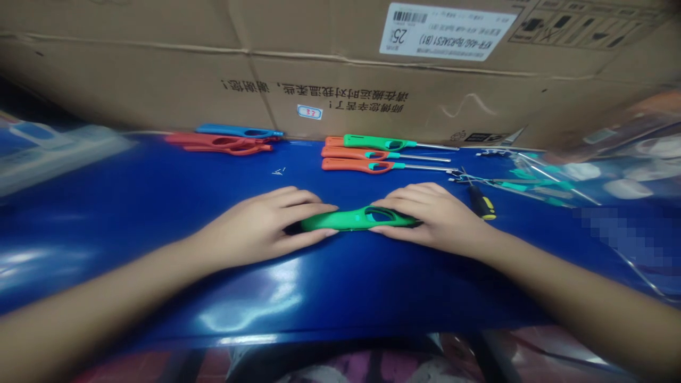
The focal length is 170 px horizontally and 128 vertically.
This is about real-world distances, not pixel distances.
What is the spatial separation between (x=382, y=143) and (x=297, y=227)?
266mm

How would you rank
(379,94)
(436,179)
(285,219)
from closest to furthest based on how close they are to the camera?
(285,219), (379,94), (436,179)

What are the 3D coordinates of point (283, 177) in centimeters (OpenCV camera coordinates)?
(-11.1, -3.2, 30.3)

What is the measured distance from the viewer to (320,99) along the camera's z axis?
0.283 meters

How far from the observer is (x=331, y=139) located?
0.350 metres

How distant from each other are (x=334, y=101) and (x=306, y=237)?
0.940 feet

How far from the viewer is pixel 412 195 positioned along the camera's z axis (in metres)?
0.206

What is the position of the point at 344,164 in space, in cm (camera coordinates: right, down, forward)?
(-0.3, -6.5, 30.9)

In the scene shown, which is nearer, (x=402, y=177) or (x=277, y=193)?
(x=277, y=193)

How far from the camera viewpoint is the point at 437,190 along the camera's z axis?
8.88 inches

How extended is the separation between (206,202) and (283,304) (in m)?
0.243

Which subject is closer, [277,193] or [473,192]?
[277,193]

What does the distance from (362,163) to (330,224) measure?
0.551ft

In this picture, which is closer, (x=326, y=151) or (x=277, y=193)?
(x=277, y=193)

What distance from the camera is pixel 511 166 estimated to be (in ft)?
1.293

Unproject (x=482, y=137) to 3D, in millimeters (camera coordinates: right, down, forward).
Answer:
(305, -160, 382)

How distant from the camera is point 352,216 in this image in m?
0.223

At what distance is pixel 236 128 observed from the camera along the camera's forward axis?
31.7 centimetres

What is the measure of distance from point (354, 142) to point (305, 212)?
22.9 cm

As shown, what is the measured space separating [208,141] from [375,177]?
11.88 inches

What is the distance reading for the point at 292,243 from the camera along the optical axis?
18.0 centimetres

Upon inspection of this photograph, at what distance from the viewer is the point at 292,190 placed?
20.4 cm

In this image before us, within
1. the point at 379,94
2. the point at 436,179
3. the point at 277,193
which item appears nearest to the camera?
the point at 277,193
